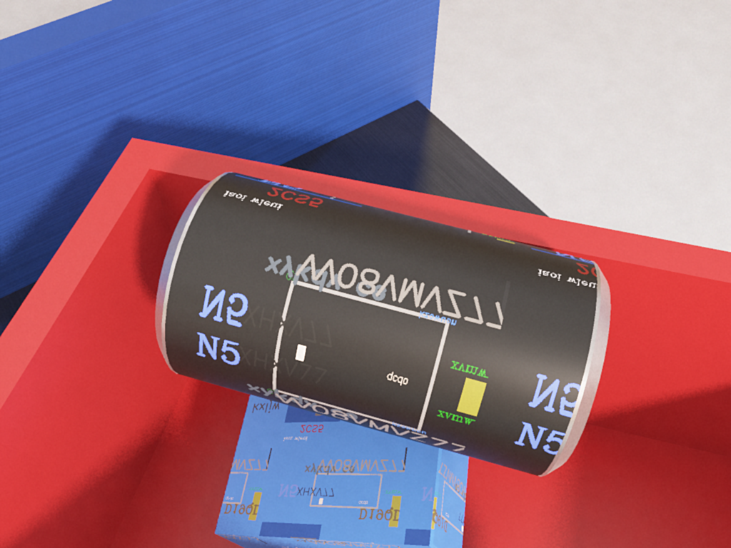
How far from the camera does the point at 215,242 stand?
194 mm

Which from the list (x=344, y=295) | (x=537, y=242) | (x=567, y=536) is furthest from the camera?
(x=567, y=536)

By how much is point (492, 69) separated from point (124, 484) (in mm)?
1608

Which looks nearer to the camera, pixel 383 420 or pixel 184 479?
pixel 383 420

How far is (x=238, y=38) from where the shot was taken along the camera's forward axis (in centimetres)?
34.7

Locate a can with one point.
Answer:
(385, 320)

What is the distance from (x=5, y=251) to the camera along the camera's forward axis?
35.2 cm

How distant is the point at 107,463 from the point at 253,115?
20.0 centimetres

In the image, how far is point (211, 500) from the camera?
0.304 m

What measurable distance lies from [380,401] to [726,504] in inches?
7.71

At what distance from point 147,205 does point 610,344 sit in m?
0.183

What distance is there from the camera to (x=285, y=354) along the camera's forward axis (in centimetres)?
19.2

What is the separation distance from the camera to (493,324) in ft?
0.605

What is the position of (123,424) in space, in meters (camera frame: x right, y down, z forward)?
(-0.096, 0.060, 0.281)

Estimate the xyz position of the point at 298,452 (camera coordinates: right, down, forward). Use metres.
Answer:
(-0.024, 0.063, 0.251)

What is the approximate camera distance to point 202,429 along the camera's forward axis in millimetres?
323

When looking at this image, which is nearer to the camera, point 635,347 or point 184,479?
point 635,347

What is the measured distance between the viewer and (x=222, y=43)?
34.4cm
